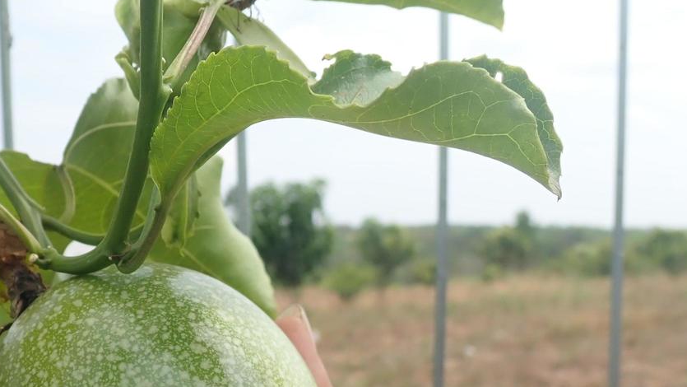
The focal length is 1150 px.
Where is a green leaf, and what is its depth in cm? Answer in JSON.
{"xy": [357, 104], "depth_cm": 18.7}
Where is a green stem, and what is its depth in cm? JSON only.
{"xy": [1, 174], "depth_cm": 23.7}
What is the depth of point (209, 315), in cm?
22.7
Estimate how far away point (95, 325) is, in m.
0.22
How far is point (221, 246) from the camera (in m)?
0.27
